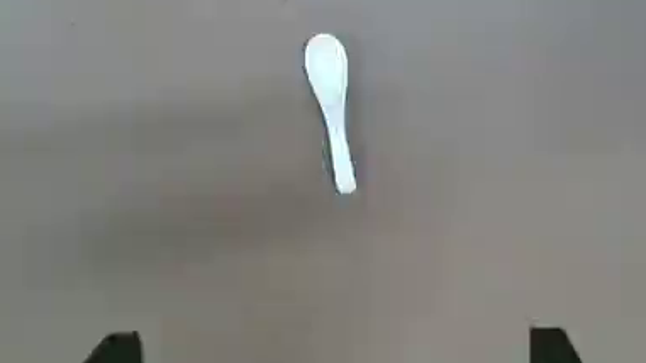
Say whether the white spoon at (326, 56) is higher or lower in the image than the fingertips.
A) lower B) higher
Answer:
B
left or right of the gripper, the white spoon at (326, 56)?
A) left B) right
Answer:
A
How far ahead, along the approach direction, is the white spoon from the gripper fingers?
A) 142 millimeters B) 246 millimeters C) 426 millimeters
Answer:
C
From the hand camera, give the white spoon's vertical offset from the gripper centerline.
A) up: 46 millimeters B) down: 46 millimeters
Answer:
A
